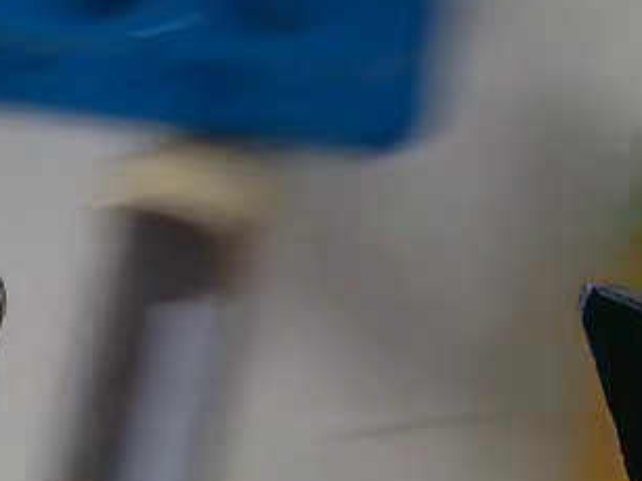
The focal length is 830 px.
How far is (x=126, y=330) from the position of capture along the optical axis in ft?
0.619

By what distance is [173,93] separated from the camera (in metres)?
0.191

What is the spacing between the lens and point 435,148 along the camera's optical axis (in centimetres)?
19.8

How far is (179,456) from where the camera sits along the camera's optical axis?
182 millimetres

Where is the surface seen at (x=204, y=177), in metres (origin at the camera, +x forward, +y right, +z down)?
(0.198, -0.028, -0.015)

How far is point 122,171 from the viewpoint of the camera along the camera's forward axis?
19.9 cm

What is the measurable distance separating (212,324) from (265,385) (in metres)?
0.018

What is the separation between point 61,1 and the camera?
170mm

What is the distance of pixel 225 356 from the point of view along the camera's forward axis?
0.616 ft

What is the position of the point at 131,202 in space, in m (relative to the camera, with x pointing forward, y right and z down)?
(0.197, -0.046, -0.009)

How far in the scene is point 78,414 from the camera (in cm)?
18.4

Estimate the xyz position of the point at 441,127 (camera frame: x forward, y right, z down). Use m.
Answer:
(0.199, 0.028, -0.027)

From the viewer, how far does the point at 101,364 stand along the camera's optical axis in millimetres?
187
